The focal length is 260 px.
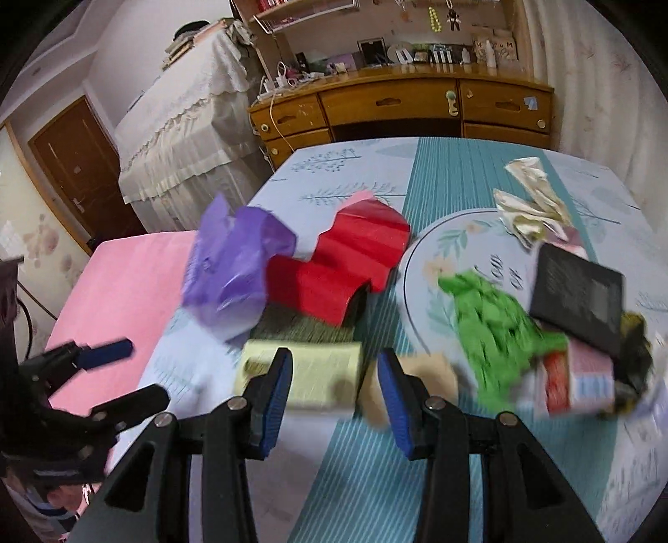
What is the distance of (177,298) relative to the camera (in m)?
0.505

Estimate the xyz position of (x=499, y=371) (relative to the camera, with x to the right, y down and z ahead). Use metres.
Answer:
(0.090, 0.046, 0.113)

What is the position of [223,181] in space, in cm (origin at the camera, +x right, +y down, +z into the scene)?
(-54.9, -52.1, 109.5)

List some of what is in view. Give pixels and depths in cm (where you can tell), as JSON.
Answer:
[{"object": "wooden desk", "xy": [401, 105], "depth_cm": 67.0}, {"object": "worktop", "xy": [355, 480], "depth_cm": 13.0}, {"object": "lace-covered bed", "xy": [184, 125]}, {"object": "black box", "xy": [580, 293]}, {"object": "red box", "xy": [338, 267]}, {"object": "pale yellow box", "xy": [301, 376], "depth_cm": 15.3}]

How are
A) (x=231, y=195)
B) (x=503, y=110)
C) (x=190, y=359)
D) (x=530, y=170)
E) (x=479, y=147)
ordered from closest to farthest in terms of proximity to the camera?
(x=530, y=170)
(x=190, y=359)
(x=479, y=147)
(x=503, y=110)
(x=231, y=195)

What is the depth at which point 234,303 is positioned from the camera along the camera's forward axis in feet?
0.545

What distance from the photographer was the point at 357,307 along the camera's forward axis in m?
0.172

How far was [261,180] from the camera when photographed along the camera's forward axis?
3.741 feet

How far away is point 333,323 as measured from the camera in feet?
0.540

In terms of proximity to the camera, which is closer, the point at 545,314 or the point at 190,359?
the point at 545,314

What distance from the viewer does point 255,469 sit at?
0.148 metres

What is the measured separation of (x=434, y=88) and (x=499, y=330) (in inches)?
32.30

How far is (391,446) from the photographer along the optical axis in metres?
0.139

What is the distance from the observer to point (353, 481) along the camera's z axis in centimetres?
13.0

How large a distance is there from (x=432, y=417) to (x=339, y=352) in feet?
0.286

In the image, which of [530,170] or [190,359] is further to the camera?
[190,359]

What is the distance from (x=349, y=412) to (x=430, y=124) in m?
0.891

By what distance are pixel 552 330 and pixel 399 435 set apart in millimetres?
103
